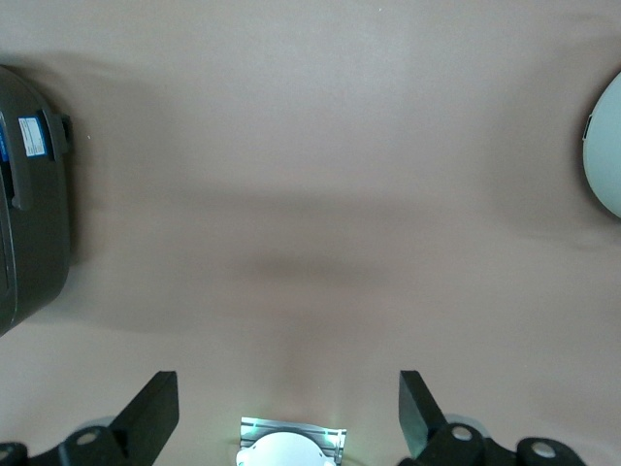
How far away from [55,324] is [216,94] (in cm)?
47.6

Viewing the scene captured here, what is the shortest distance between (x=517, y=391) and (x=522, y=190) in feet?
1.15

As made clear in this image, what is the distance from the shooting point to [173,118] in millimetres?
526

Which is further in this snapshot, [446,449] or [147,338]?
[147,338]

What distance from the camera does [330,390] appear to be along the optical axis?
0.65 metres

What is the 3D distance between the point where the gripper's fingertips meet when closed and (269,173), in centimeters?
41.3

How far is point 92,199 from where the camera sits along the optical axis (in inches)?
22.27

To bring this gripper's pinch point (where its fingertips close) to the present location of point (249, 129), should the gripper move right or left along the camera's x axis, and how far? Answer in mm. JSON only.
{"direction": "left", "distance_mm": 79}

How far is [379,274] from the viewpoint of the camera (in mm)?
585

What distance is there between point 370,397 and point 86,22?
70.8cm

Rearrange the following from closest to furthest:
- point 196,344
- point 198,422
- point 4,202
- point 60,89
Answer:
1. point 4,202
2. point 60,89
3. point 196,344
4. point 198,422

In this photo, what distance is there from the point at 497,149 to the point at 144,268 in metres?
0.56

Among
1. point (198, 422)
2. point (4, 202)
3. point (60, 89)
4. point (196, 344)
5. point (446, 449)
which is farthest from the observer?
point (198, 422)

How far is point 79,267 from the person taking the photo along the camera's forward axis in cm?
60.0

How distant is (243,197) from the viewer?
556 millimetres

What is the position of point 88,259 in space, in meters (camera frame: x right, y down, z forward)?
(-0.359, 0.036, 0.596)

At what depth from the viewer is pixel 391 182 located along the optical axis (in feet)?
1.78

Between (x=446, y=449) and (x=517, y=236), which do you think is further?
(x=517, y=236)

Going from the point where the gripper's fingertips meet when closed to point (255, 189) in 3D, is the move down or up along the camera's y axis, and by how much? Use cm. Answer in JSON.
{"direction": "up", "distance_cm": 13.2}

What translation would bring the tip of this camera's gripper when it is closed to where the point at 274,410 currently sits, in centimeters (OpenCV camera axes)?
(-6.0, 24.7, 50.5)

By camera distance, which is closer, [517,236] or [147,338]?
[517,236]

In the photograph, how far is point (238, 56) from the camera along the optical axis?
0.50m

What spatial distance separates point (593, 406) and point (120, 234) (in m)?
0.84

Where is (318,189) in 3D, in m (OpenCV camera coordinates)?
(0.008, -0.069, 0.548)

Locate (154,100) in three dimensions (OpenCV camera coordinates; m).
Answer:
(-0.221, -0.190, 0.519)

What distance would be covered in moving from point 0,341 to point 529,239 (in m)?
0.89

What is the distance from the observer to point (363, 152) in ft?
1.74
